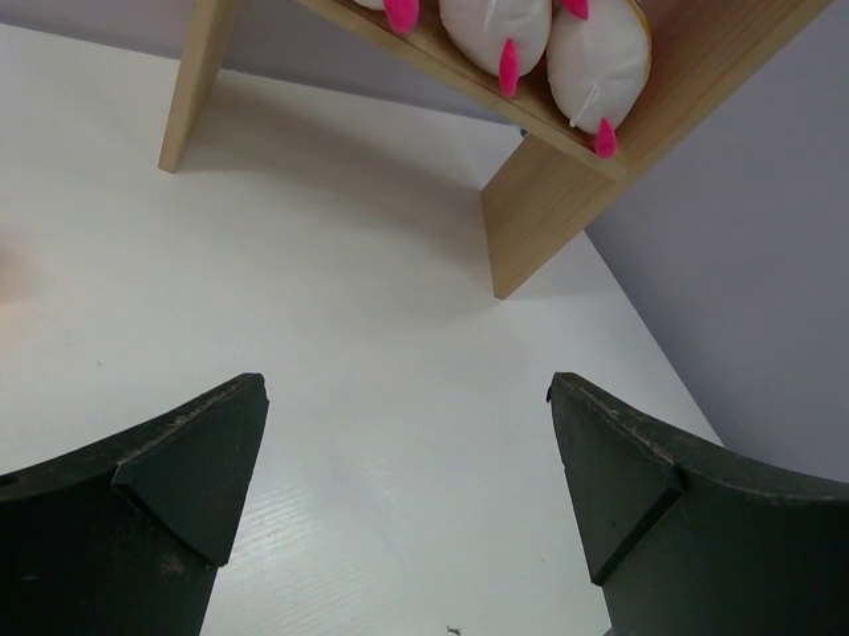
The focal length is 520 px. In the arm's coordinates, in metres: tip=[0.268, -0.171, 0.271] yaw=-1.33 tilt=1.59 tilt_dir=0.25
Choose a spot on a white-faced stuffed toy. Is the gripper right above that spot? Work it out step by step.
White-faced stuffed toy: pixel (600, 43)
Spot straight below the gripper: (210, 585)
Offset right in the picture ≈ 0.139 m
Offset up in the picture ≈ 0.336 m
Picture right, in the arm's axes = (cos(yaw), sin(yaw)) = (cos(-1.33), sin(-1.33)) = (0.238, -0.971)
Picture up, in the arm's axes = (-sin(yaw), cos(yaw)) = (0.971, 0.238)
Move = offset right * picture right + offset up * picture up = 0.139 * (0.238, -0.971) + 0.336 * (0.971, 0.238) = (0.359, -0.055) m
Target = tip + move = (0.268, -0.171) + (0.359, -0.055) = (0.627, -0.226) m
Distance to move = sqrt(0.359^2 + (-0.055)^2) = 0.363 m
Lined up (within 0.02 m)? 0.363 >= 0.02, so no
